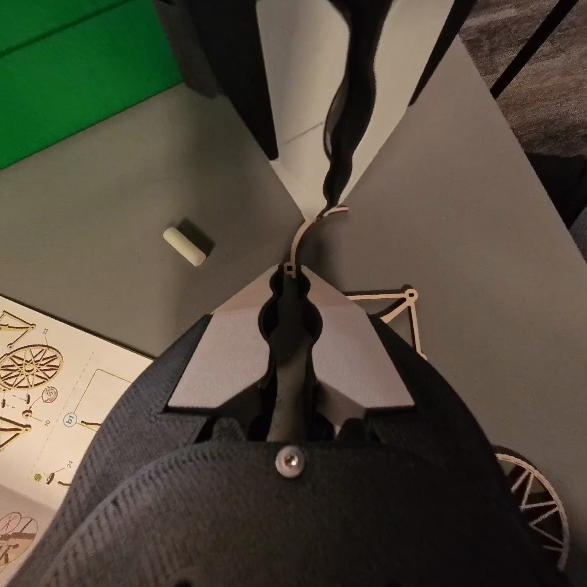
Checking: how far is the spot at pixel (570, 270) from my camera right now? In meters, please. Round it. 0.15 metres
Check: the spot at pixel (396, 162) nearer than 0.1 metres to camera? Yes or no? No
Is the spot at pixel (205, 239) nearer the camera than the spot at pixel (298, 197) is? Yes or no? No
hey which is further back, the spot at pixel (406, 440) or the spot at pixel (482, 380) The spot at pixel (482, 380)
The spot at pixel (482, 380) is how far from the spot at pixel (205, 239)? In meters, please. Round it. 0.19 metres
